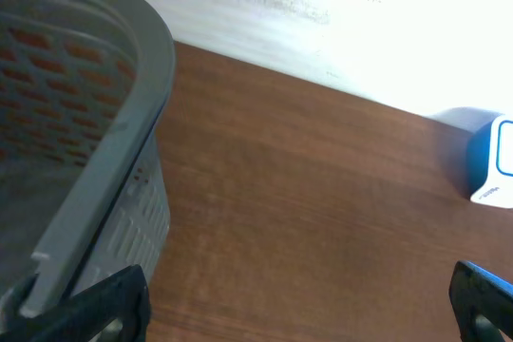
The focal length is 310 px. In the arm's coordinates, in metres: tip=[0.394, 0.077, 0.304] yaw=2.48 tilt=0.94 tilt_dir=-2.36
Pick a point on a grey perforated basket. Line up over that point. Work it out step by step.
Grey perforated basket: at (85, 58)
Where the gripper would land: (254, 317)
Gap right in the picture ≈ -0.146 m
Gap up in the picture ≈ 0.165 m
Picture right, in the arm's axes = (cos(yaw), sin(yaw)) = (cos(2.48), sin(2.48)) = (-0.789, 0.614)
Picture up, in the arm's axes = (-sin(yaw), cos(yaw)) = (-0.614, -0.789)
Move = gap right * picture right + gap up * picture up = -0.146 * (-0.789, 0.614) + 0.165 * (-0.614, -0.789) = (0.014, -0.220) m
Goal = tip + move = (0.394, 0.077) + (0.014, -0.220) = (0.408, -0.143) m
Distance to move = sqrt(0.014^2 + (-0.220)^2) = 0.220 m
Lined up already (within 0.02 m)? 0.220 >= 0.02, so no
